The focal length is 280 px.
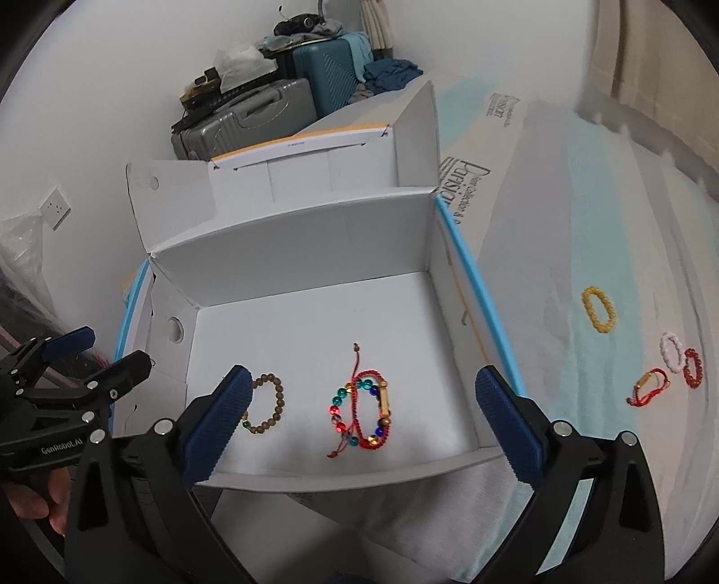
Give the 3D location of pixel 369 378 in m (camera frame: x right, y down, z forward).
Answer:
(0.003, 0.088, 0.276)

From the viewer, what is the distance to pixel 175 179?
31.8cm

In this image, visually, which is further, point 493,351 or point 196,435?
point 493,351

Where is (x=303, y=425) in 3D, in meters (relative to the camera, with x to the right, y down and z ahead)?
(-0.065, 0.134, 0.254)

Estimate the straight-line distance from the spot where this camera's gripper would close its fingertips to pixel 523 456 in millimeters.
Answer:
81

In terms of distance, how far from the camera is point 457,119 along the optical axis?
0.66 meters

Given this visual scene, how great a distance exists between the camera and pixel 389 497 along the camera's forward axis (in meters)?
0.21

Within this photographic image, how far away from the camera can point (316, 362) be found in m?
0.29

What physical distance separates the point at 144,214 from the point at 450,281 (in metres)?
0.36

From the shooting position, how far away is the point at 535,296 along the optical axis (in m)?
0.31

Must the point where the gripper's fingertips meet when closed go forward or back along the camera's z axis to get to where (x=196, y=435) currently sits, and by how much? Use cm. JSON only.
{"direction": "back", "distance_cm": 6.6}

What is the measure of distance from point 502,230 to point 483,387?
35.2 centimetres

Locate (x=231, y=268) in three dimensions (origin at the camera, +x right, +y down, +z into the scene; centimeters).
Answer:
(-15.9, -2.9, 29.8)

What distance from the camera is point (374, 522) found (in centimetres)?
20.1

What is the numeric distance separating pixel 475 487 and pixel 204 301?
0.40m

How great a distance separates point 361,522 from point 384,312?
0.24m

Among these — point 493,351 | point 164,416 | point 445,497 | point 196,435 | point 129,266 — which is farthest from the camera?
point 129,266

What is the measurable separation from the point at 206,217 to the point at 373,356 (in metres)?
0.37

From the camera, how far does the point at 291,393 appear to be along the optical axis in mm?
274

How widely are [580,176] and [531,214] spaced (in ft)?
0.93

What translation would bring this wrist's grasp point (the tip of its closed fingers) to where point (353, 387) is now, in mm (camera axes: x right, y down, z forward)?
(-15, 58, 140)

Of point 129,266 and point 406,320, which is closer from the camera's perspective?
point 406,320

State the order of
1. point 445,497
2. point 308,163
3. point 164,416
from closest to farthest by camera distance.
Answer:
point 445,497 < point 164,416 < point 308,163

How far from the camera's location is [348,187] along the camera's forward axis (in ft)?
1.52

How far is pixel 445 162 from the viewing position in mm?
519

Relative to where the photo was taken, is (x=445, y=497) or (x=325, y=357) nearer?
(x=445, y=497)

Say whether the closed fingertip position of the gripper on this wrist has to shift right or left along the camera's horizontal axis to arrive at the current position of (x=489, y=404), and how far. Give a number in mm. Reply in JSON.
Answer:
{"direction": "right", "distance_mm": 48}
